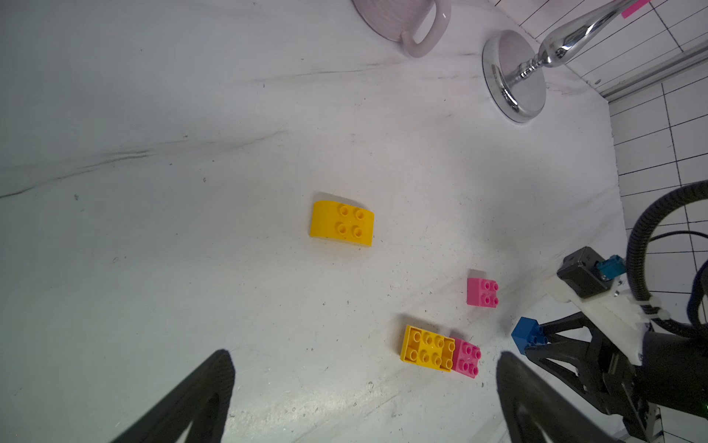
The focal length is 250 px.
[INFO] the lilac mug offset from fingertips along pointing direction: 0.284 meters
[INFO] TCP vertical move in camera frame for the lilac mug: up
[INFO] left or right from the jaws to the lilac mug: right
